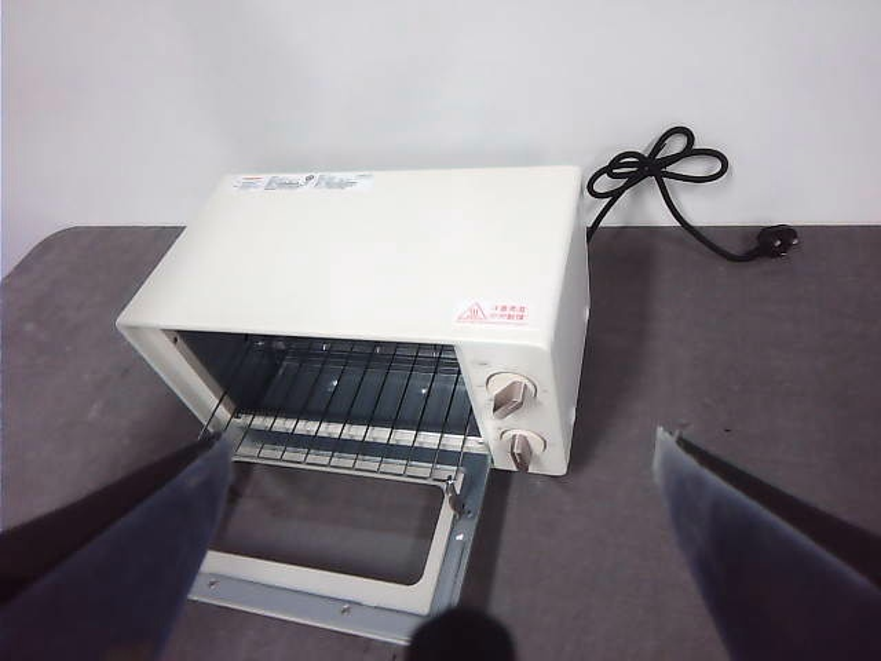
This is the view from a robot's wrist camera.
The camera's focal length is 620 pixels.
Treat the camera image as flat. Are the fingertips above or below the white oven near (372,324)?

Below.

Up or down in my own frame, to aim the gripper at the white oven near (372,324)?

Down.

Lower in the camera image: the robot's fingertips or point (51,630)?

Point (51,630).

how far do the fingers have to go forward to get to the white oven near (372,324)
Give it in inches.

12.1 in.

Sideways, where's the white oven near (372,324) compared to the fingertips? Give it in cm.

5.7 cm left.

